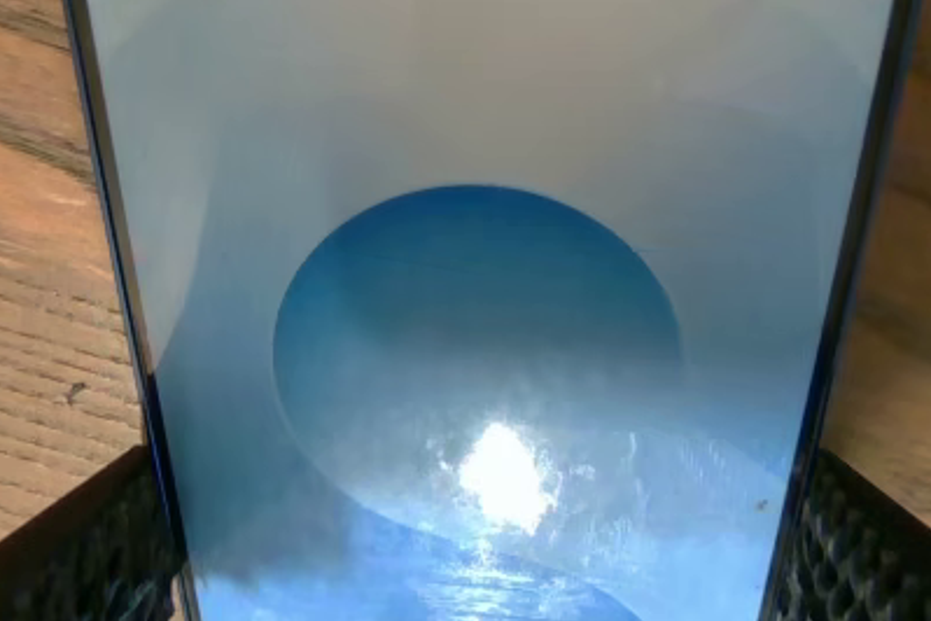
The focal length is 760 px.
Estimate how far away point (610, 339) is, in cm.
7.5
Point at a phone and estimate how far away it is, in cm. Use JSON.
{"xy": [491, 96], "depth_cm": 6.6}
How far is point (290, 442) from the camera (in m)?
0.082
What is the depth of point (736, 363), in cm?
7.5
